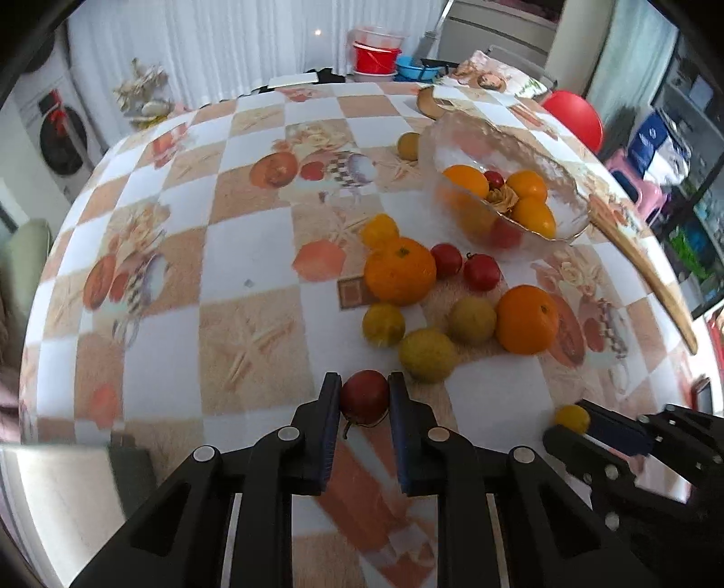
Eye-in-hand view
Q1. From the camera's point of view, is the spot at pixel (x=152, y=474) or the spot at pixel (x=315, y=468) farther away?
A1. the spot at pixel (x=152, y=474)

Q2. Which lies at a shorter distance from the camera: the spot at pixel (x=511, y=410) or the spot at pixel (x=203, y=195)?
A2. the spot at pixel (x=511, y=410)

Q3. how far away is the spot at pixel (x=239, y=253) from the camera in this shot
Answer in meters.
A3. ~0.162 m

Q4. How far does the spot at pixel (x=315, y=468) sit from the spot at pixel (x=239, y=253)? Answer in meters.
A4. ~0.139 m

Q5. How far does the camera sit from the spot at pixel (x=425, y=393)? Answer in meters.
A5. ~0.132 m

